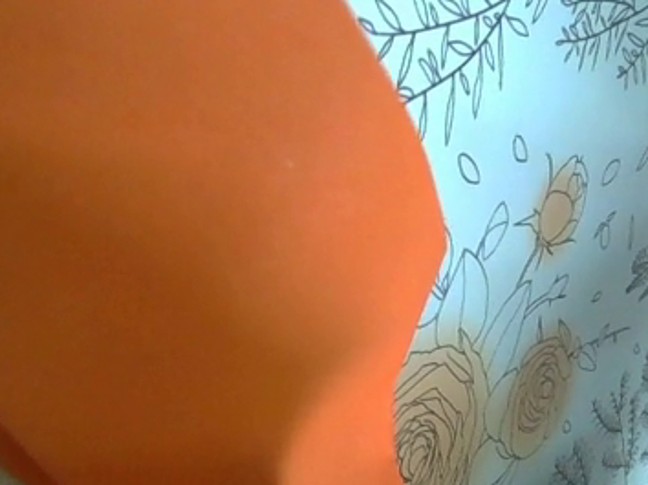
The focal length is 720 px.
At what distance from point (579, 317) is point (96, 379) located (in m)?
0.118

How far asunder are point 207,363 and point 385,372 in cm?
3.3

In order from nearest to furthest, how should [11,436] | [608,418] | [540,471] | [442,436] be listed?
[11,436] < [442,436] < [540,471] < [608,418]

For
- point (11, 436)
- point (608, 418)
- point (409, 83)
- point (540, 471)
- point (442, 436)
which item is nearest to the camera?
point (11, 436)

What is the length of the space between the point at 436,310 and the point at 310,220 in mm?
41

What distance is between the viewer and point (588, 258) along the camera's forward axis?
6.08 inches

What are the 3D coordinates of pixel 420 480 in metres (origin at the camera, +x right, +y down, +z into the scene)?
(0.016, 0.040, 0.120)

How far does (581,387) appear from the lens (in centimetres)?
16.5

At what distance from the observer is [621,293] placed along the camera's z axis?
0.173 meters

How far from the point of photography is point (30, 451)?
0.212 feet

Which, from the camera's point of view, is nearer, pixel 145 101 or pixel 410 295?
pixel 145 101

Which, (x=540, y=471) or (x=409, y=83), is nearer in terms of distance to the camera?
(x=409, y=83)

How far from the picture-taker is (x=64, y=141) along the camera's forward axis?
0.060 meters

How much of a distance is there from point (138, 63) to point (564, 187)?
0.099 metres

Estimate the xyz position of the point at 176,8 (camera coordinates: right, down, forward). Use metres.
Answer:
(-0.014, -0.021, 0.066)

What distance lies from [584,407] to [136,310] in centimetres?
13.2

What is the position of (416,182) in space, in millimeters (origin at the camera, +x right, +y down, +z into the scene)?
(12, -8, 95)

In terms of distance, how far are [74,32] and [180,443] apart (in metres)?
0.043

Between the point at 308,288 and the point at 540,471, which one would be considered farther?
the point at 540,471

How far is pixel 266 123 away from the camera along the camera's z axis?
0.246ft

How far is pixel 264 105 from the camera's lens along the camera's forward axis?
2.93 inches

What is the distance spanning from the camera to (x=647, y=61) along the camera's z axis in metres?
0.158

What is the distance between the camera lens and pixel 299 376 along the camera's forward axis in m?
0.084
